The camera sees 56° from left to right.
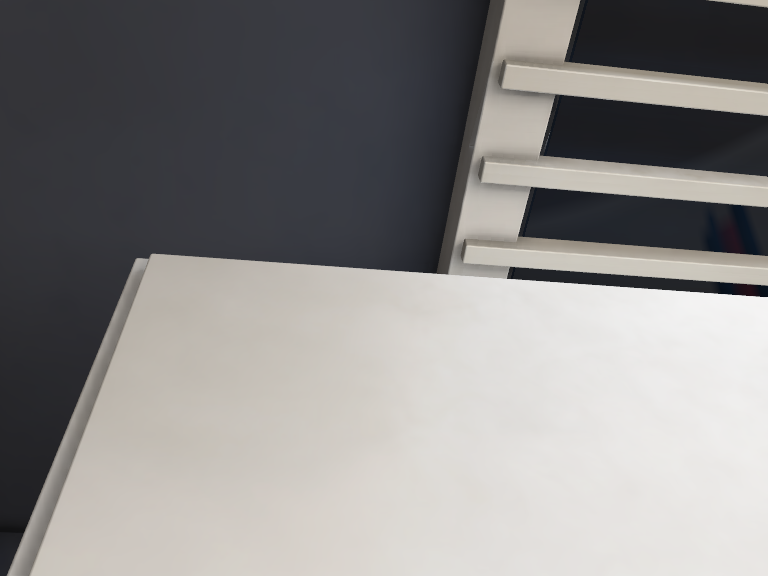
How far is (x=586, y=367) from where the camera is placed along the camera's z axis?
1.630ft

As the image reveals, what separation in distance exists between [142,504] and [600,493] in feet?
0.804

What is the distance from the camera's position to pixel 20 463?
1084 mm

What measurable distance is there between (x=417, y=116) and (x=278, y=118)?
0.153m

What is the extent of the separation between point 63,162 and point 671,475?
0.700 meters

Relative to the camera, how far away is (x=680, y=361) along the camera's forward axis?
515mm

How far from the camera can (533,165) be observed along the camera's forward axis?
74.6cm

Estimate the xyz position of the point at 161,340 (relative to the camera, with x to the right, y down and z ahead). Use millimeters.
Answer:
(-142, 34, 466)

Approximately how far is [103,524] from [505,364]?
26.4cm

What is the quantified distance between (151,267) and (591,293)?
33.6cm

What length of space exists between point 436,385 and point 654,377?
155 millimetres

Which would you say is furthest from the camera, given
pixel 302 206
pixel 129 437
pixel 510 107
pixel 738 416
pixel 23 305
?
pixel 23 305

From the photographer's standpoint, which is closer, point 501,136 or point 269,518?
point 269,518

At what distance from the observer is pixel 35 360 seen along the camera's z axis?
0.974 meters

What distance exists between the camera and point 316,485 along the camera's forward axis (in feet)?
1.268

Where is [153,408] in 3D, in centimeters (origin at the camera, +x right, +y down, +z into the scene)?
(-13.2, 6.9, 41.7)

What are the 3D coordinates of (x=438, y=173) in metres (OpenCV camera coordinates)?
(0.063, -0.133, 0.848)

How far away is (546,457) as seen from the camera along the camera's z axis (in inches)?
16.68

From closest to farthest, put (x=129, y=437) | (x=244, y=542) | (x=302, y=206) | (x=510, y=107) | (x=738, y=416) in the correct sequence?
(x=244, y=542), (x=129, y=437), (x=738, y=416), (x=510, y=107), (x=302, y=206)

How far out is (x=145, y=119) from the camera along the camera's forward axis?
2.595 feet

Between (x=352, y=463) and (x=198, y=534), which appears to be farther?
(x=352, y=463)

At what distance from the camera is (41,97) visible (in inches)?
30.34
